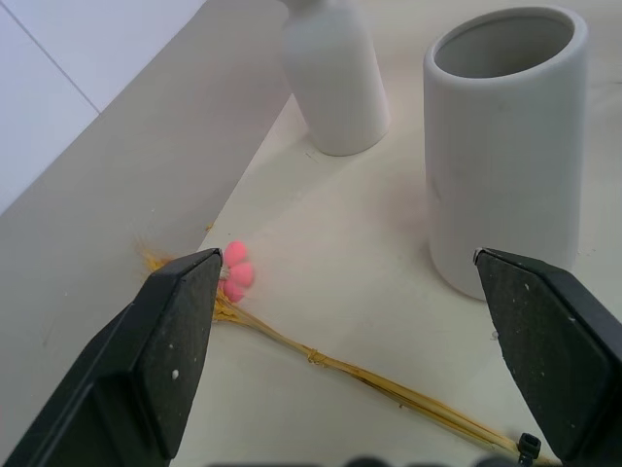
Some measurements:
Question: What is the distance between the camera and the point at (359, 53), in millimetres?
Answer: 296 millimetres.

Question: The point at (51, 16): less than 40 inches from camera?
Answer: Yes.

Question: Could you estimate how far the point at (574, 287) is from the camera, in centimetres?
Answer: 7 centimetres.

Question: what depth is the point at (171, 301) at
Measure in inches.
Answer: 3 inches.

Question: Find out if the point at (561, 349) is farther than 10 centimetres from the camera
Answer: No.

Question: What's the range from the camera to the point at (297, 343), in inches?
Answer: 10 inches.

